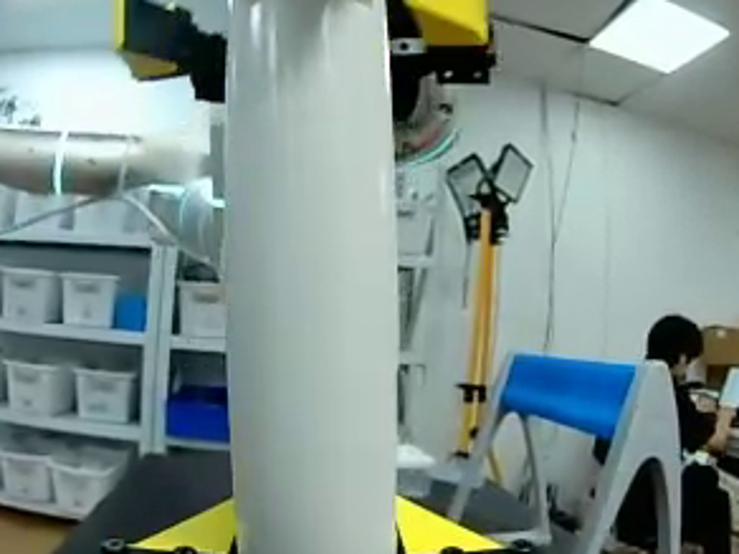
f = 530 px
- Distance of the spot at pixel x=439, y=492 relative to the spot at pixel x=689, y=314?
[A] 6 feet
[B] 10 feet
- [B] 10 feet
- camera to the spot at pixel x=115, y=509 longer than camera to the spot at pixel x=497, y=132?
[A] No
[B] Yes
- [A] No
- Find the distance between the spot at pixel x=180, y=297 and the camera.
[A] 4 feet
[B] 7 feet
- [B] 7 feet
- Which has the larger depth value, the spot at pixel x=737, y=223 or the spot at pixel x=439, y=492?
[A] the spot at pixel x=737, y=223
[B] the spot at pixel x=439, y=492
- [A] the spot at pixel x=737, y=223
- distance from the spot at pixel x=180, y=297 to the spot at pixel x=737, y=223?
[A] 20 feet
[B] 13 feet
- [B] 13 feet
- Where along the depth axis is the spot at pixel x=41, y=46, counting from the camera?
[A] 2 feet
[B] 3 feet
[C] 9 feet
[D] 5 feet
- [C] 9 feet
